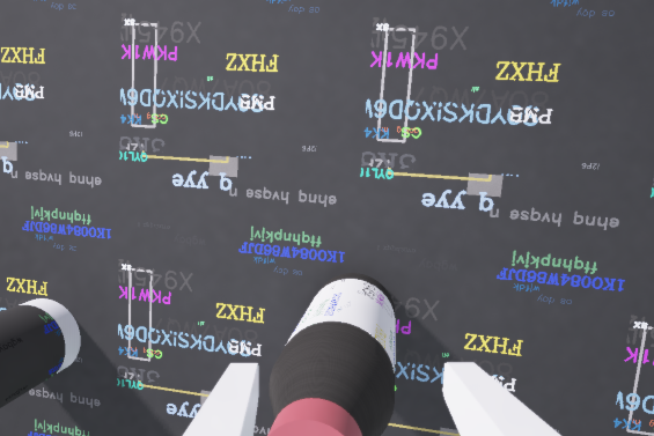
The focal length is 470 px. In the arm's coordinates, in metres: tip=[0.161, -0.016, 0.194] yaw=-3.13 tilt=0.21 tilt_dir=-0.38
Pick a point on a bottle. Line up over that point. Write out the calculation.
Bottle: at (331, 392)
Spot straight below the gripper: (380, 239)
Offset right in the image ≈ -0.010 m
Offset up in the image ≈ -0.031 m
Image right, in the arm's axes = (cos(yaw), sin(yaw)) = (cos(-3.13), sin(-3.13)) = (-1.000, -0.012)
Image up, in the arm's axes = (-sin(yaw), cos(yaw)) = (0.012, -1.000)
Move = offset right * image right + offset up * image up = -0.010 * (-1.000, -0.012) + (-0.031) * (0.012, -1.000) = (0.010, 0.031) m
Goal = tip + move = (0.161, -0.016) + (0.010, 0.031) = (0.171, 0.015) m
Distance to move = sqrt(0.010^2 + 0.031^2) = 0.033 m
Lined up already (within 0.02 m)? 0.033 >= 0.02, so no
